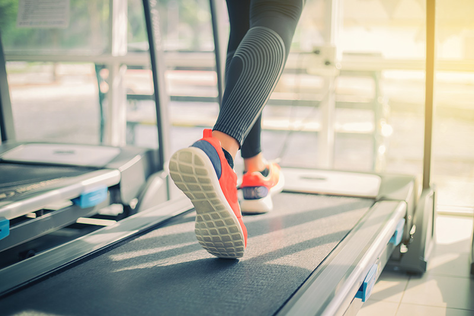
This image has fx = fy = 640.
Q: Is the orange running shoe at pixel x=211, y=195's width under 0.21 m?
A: yep
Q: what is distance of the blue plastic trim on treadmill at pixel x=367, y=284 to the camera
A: 1.33 m
